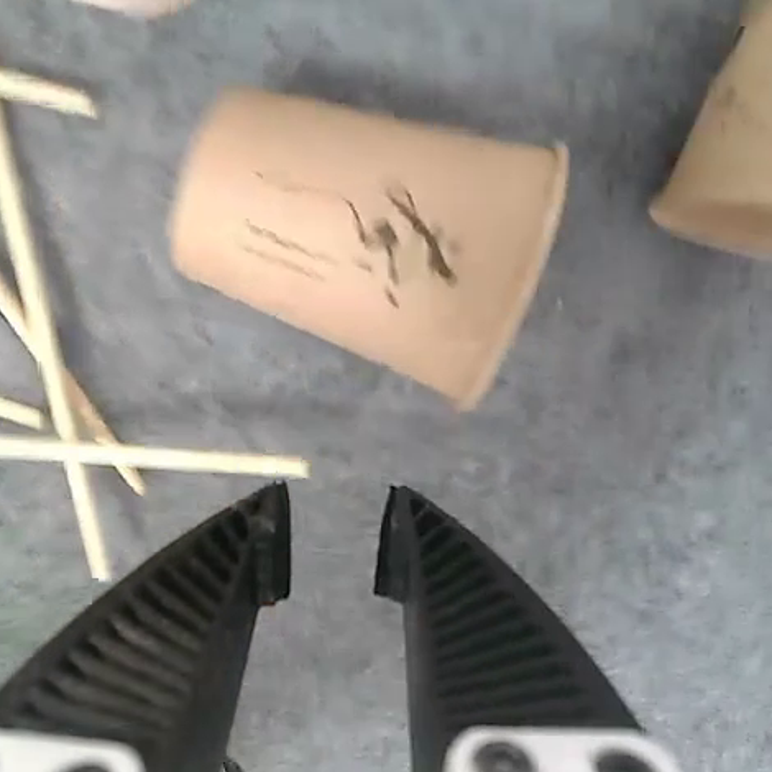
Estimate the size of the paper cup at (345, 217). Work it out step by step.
Real span ≈ 8.4 cm
Opposite edges: (189, 160), (534, 286)
Span in the image = √((534 - 189)² + (286 - 160)²) = 367 px
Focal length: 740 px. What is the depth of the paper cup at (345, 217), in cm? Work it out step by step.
Depth = focal length · real span / span in the image = 740 · 8.4 / 367 = 16.9 cm
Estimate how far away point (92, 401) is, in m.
0.241
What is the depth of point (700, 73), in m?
0.224
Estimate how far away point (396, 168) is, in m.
0.166
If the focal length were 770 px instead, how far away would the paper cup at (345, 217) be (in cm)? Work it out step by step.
Depth = focal length · real span / span in the image = 770 · 8.4 / 367 = 17.6 cm
